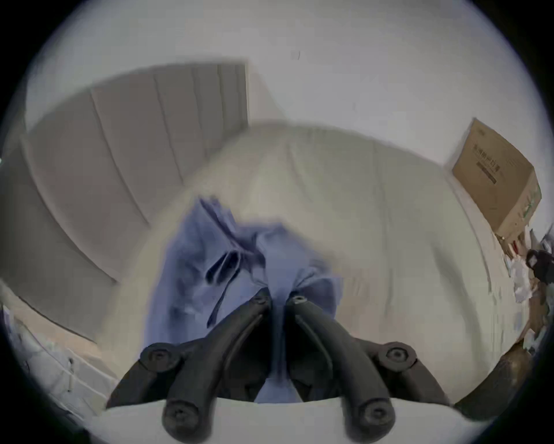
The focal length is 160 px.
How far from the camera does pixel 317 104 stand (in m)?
0.737

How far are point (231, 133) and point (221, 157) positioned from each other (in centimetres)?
17.4

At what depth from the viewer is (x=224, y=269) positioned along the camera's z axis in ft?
0.851

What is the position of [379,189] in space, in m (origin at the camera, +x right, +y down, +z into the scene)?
(0.330, -0.109, 0.459)

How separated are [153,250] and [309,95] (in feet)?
3.184

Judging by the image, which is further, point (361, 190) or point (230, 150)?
point (230, 150)

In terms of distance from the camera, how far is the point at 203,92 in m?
0.392

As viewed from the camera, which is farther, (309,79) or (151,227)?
(309,79)

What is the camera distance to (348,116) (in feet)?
2.453

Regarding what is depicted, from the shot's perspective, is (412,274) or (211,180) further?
(211,180)

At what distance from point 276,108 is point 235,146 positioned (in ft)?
1.311

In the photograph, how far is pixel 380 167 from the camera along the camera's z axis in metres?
0.566

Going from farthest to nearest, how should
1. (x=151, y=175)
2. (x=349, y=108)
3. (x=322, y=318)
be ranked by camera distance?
(x=349, y=108), (x=151, y=175), (x=322, y=318)

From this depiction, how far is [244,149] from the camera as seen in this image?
0.619 meters

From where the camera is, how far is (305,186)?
1.461 feet

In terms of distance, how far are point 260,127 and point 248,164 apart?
1.594 feet

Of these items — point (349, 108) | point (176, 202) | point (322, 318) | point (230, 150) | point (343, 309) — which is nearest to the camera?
point (322, 318)

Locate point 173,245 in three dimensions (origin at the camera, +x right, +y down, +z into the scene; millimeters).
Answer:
(-215, 48, 297)

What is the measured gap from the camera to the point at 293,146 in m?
0.647

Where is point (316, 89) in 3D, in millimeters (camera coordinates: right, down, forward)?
(213, -713, 676)

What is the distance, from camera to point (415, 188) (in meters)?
0.488

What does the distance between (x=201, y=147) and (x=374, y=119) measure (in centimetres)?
91.7

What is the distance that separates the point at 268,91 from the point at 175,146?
2.228ft
